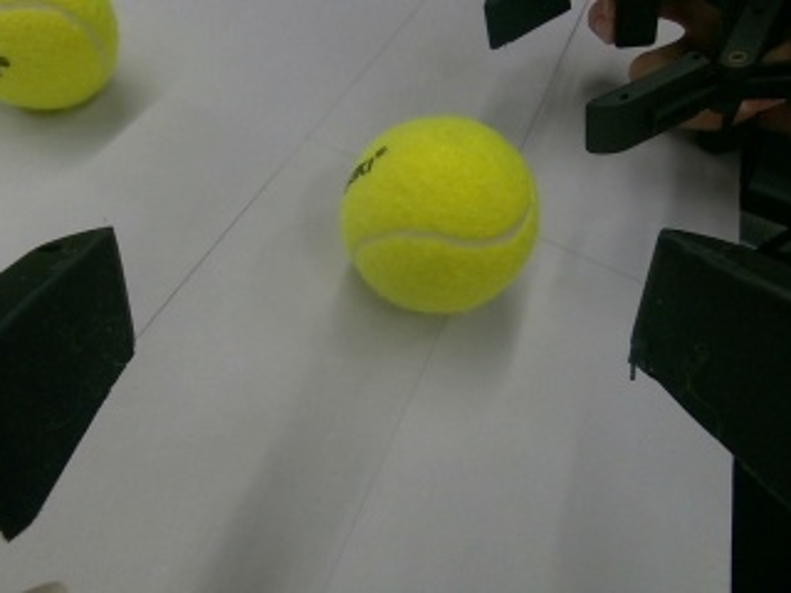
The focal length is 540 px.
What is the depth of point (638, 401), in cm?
19.3
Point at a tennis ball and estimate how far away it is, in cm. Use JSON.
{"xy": [441, 193], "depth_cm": 15.6}
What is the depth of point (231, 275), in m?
0.202
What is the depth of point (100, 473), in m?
0.155
